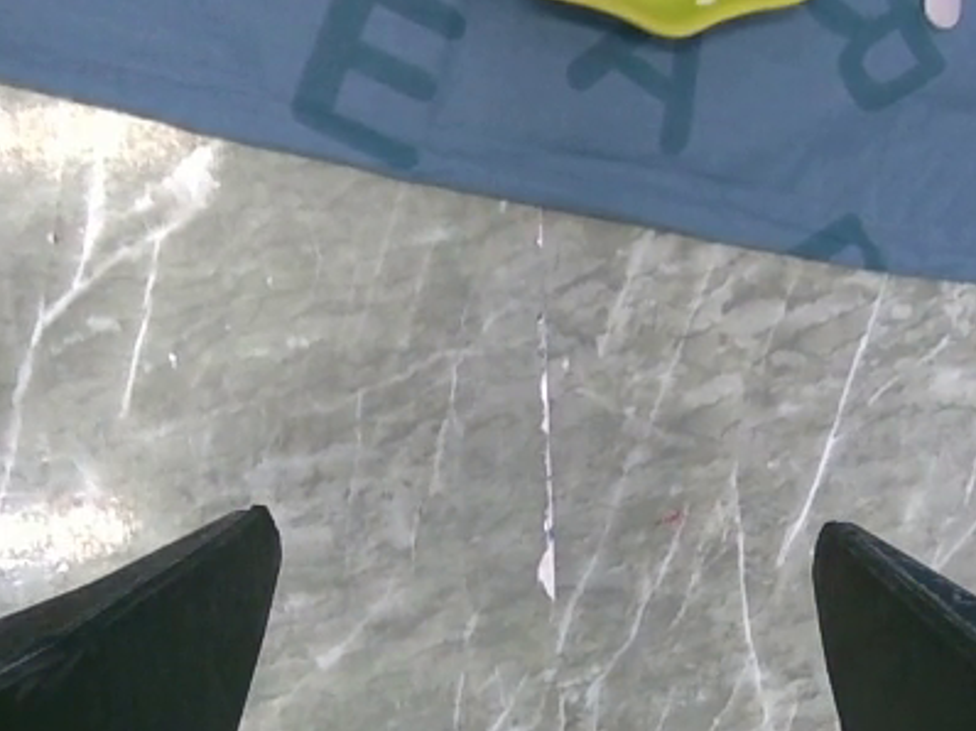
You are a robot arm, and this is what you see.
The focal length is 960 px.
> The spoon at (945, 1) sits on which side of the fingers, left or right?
Right for the spoon at (945, 1).
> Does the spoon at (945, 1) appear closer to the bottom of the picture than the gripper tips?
No.
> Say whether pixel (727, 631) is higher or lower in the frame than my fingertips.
In the frame, pixel (727, 631) appears lower than the fingertips.
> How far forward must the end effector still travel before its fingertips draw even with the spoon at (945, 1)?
Estimated 11.1 in.
